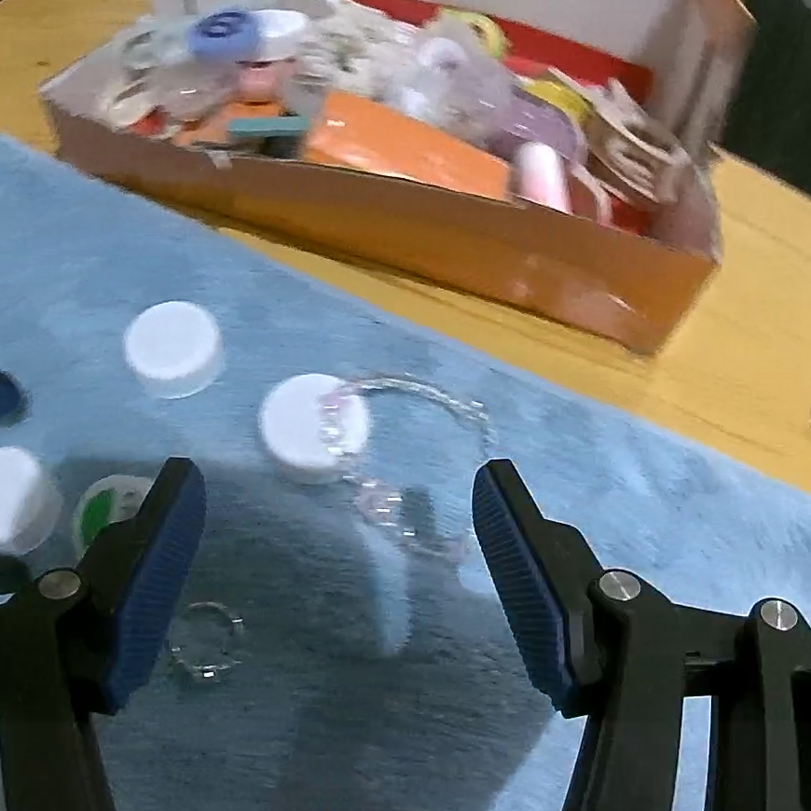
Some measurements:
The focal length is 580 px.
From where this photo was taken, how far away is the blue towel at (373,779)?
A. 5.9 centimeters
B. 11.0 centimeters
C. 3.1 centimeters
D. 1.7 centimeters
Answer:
B
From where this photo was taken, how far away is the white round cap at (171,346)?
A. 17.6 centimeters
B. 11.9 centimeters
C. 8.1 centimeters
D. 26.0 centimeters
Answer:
A
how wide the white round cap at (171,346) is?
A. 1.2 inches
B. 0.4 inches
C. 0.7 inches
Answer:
A
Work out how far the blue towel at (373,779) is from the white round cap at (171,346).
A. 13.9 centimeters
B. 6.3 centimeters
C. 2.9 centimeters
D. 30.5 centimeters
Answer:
A
